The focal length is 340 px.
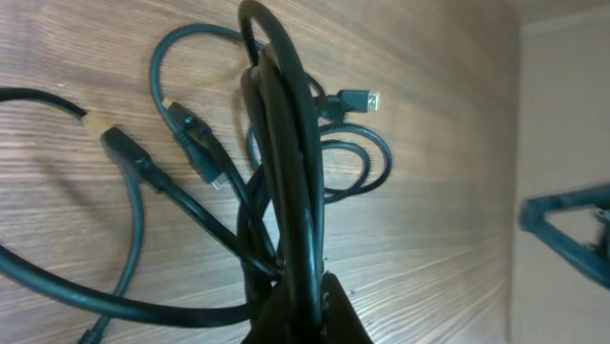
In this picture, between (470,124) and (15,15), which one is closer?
(15,15)

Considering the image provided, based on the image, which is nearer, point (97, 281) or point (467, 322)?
point (97, 281)

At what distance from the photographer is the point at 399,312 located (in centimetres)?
43.1

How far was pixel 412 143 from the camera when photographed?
0.44 meters

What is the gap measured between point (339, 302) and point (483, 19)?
693mm

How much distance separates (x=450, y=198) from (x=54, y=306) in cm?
50.4

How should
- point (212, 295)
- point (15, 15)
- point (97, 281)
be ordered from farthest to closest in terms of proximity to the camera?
point (212, 295)
point (97, 281)
point (15, 15)

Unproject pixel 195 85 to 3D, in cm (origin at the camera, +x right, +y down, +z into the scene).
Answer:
(-7.4, -5.9, 23.0)

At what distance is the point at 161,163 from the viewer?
0.22 metres

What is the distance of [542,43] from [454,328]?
2.168ft

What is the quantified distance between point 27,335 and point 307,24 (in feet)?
0.94

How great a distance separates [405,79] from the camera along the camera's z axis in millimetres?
422

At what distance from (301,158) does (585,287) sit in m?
0.91

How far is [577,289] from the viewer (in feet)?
2.34

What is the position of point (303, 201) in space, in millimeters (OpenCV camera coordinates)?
(0, 6, 69)

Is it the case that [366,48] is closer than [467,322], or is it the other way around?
[366,48]

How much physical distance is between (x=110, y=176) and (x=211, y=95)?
84 mm

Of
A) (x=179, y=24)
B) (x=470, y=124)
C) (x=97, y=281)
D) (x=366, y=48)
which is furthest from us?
(x=470, y=124)

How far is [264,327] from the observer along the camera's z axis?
0.06 meters

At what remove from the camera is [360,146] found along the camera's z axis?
35.9 centimetres

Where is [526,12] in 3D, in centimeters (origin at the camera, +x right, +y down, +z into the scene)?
(48.6, -35.0, 72.0)

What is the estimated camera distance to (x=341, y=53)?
334 millimetres

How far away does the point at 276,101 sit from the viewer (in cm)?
7.6
